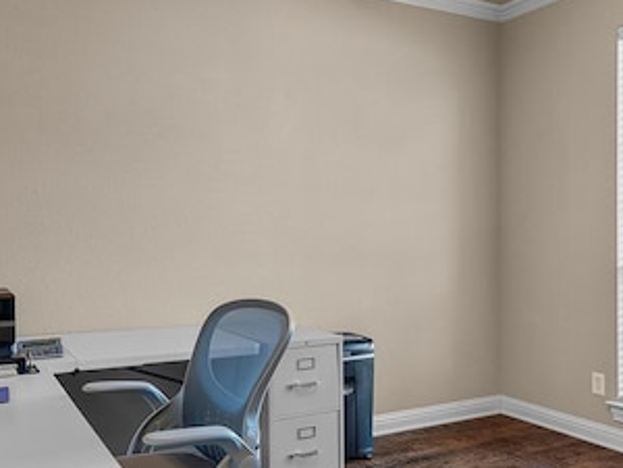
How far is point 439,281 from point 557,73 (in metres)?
1.47

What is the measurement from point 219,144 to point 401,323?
5.20ft

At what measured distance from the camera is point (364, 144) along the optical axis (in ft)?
13.2

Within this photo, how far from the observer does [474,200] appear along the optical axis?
4.46 metres

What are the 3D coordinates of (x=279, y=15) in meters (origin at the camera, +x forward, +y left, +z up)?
(3.73, 0.18, 1.21)

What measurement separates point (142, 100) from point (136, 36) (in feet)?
1.04

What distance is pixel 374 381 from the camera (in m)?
3.97

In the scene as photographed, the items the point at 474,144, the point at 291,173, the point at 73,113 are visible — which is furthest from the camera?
the point at 474,144

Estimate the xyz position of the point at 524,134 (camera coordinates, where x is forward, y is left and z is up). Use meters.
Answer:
(4.36, -1.38, 0.65)

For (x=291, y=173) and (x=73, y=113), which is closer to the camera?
(x=73, y=113)

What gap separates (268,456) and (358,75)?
2.24 metres

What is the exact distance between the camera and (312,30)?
383 centimetres

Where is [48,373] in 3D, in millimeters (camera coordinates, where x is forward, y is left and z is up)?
(2325, 913, -484)

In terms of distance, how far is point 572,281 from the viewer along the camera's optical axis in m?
4.04

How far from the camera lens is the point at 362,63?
4.01 metres

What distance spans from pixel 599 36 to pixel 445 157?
3.66 feet

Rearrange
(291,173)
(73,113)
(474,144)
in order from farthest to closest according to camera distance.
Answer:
(474,144), (291,173), (73,113)

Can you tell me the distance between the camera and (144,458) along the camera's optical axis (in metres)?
2.00

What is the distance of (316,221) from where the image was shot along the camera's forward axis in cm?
385

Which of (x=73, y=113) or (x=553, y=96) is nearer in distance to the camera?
(x=73, y=113)

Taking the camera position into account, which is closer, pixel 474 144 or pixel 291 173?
pixel 291 173

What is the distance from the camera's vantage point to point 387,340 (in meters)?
4.10

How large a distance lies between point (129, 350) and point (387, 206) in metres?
1.91
